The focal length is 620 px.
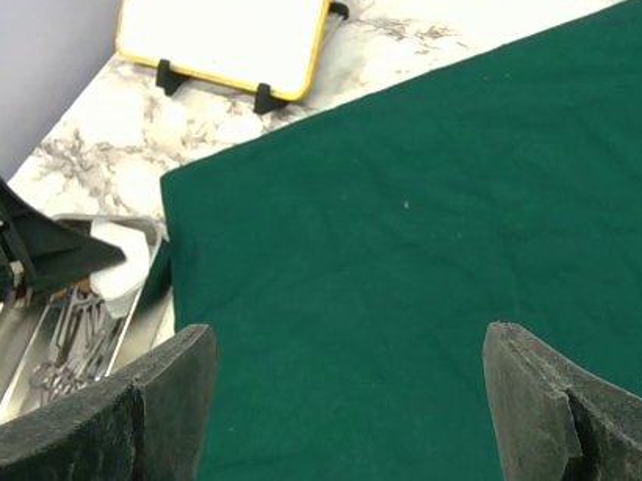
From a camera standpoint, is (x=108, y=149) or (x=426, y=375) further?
(x=108, y=149)

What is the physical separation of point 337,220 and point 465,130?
5.45 inches

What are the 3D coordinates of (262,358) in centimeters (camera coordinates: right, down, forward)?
(-4.7, 9.7, 51.1)

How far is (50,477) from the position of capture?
7.3 centimetres

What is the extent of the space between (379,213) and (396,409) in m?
0.17

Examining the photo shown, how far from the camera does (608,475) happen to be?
2.80 inches

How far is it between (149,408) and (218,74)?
1.969 ft

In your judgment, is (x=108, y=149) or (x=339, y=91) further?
(x=108, y=149)

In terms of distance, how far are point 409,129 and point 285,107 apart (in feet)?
0.49

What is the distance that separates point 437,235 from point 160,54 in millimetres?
404

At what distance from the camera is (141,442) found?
0.329ft

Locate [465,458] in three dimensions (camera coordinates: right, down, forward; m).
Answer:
(0.099, 0.149, 0.411)

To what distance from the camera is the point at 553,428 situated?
9.1 centimetres

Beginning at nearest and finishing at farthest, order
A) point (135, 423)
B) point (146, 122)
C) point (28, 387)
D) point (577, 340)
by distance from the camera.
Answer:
point (135, 423)
point (577, 340)
point (28, 387)
point (146, 122)

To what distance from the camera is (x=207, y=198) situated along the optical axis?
0.62 m

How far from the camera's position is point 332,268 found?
526 mm

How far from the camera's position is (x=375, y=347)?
477 millimetres

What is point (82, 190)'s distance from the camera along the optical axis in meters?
0.71

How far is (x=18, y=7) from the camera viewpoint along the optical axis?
29.23 inches

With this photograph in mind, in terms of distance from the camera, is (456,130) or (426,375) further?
(456,130)

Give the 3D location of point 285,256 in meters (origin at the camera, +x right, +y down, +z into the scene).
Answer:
(-0.030, 0.014, 0.550)

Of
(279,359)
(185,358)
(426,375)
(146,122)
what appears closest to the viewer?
(185,358)

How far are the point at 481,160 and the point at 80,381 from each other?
16.09 inches
